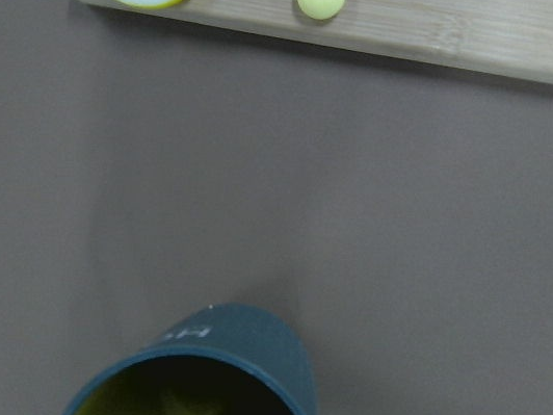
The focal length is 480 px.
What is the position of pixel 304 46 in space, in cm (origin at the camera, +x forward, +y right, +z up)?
(24.2, 1.4, 8.2)

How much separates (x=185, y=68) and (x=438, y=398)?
0.21 metres

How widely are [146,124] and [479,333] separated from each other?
201 mm

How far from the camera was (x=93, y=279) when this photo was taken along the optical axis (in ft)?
0.85

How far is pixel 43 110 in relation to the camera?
0.26 m

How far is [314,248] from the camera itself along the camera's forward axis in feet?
0.81

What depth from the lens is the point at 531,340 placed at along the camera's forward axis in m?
0.24

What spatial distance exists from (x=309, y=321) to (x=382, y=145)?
98 millimetres

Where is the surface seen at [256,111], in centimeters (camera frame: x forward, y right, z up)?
(24.6, -1.0, 4.9)

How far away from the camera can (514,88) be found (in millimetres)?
235

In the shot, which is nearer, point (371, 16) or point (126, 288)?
point (371, 16)

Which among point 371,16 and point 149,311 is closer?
point 371,16

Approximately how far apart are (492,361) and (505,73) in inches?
5.58

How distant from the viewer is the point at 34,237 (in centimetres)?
26.0

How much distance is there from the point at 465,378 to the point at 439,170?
106 mm

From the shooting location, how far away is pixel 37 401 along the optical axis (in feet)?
0.87

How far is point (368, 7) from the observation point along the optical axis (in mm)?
222

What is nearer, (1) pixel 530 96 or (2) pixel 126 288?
(1) pixel 530 96

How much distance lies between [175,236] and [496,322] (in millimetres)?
169

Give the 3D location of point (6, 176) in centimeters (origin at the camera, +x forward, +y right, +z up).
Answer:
(26.0, -14.6, 1.7)

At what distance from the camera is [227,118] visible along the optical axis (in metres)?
0.25
